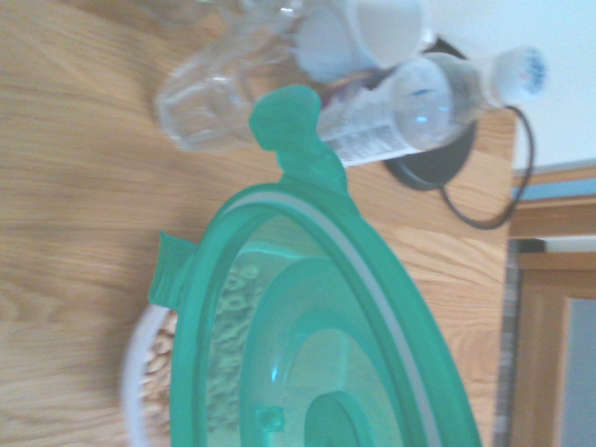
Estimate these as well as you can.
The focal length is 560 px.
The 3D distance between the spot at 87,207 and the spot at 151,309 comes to 82 mm.
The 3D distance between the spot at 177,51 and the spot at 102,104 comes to 71 mm.
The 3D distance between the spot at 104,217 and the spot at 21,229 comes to 51 mm.
